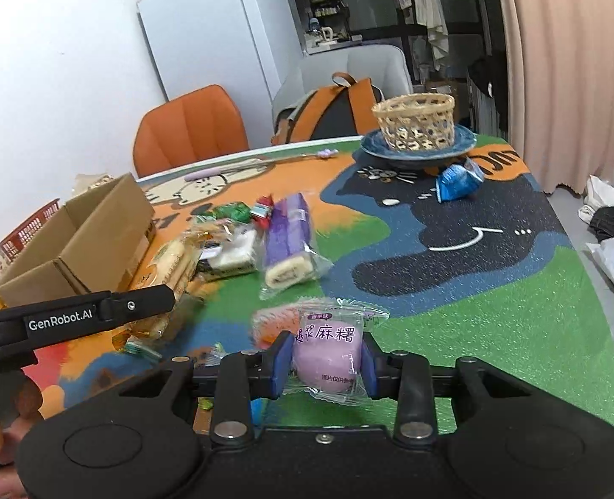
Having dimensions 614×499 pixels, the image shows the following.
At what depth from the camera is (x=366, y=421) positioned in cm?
16.2

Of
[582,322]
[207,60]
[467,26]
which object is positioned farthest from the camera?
[467,26]

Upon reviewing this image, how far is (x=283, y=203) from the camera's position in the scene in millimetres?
335

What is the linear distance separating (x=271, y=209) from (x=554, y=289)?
0.272 metres

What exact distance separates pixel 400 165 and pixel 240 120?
88.2cm

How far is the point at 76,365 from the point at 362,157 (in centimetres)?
47.4

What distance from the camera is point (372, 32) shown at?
261.0 cm

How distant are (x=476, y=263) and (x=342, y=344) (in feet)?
0.565

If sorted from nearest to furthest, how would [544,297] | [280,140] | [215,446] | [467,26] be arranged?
[215,446] → [544,297] → [280,140] → [467,26]

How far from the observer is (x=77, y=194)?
2.200 ft

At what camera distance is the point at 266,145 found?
4.161 ft

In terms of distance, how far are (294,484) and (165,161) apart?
1332mm

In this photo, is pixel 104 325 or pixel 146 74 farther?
pixel 146 74

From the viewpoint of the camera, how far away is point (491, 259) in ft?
0.772

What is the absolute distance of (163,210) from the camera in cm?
51.1

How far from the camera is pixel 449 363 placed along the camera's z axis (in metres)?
0.176

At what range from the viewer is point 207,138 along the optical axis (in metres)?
1.166

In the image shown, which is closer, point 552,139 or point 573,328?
point 573,328

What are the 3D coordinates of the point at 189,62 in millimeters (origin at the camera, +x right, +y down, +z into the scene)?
(-499, -787, 1097)

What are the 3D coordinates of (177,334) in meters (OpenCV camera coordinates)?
(-0.117, 0.075, 0.260)

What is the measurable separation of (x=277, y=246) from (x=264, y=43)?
42.39 inches

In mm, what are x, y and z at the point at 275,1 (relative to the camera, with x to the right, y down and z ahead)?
(-152, -1081, 1063)

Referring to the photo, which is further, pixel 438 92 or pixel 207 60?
pixel 438 92
